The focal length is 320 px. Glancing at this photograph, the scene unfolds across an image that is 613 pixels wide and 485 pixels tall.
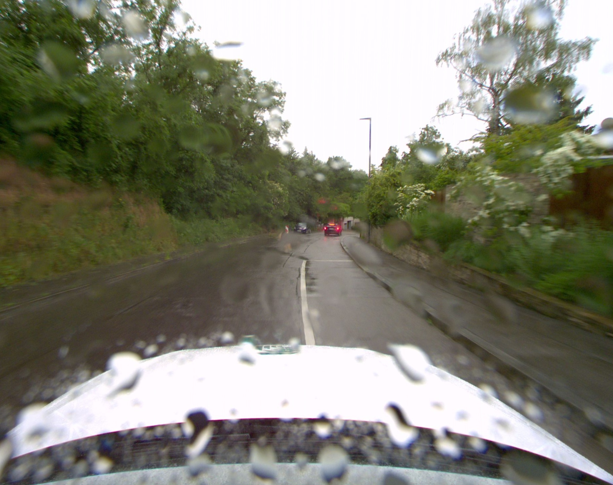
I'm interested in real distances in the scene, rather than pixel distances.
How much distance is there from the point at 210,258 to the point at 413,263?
521 inches

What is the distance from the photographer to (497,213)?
26.8 feet

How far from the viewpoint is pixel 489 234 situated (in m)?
7.59

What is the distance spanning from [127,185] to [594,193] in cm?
1525

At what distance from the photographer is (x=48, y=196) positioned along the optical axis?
8525 mm

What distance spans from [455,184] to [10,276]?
35.6 ft

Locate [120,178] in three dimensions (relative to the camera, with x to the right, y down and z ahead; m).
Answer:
(-7.90, -2.65, 12.43)

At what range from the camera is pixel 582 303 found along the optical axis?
5270mm

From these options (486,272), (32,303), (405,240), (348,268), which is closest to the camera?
(32,303)

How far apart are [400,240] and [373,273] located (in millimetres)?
3785

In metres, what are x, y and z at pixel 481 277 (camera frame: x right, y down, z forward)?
(3.37, 0.66, 6.86)

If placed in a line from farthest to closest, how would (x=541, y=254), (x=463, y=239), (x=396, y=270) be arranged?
1. (x=396, y=270)
2. (x=463, y=239)
3. (x=541, y=254)

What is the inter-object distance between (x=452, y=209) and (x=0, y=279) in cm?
1270

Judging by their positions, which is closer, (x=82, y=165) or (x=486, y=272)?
(x=486, y=272)

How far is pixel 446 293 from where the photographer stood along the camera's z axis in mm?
6587

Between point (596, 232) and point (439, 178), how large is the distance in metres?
9.20

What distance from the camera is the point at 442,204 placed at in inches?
523

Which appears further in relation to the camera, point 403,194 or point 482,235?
point 403,194

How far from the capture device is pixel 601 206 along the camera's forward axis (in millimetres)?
6702

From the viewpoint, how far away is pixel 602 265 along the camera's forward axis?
16.3 feet

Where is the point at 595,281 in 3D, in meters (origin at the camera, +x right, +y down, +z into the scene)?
(4.02, 0.52, 5.14)

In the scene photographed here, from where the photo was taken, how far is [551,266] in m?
6.36

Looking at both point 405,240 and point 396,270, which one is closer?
point 396,270
